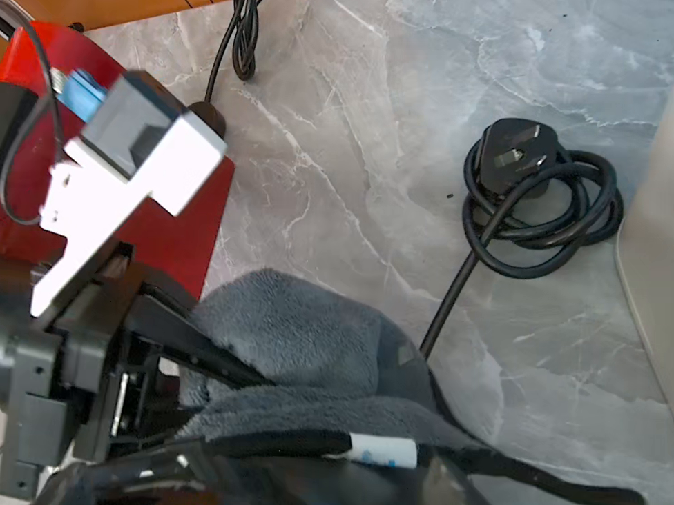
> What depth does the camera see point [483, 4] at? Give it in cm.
40.5 cm
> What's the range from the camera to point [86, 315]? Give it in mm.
160 mm
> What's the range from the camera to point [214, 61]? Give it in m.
0.509 m
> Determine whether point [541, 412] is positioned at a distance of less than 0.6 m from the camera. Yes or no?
yes
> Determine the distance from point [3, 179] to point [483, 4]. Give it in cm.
38.7 cm
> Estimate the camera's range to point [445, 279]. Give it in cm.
33.6 cm
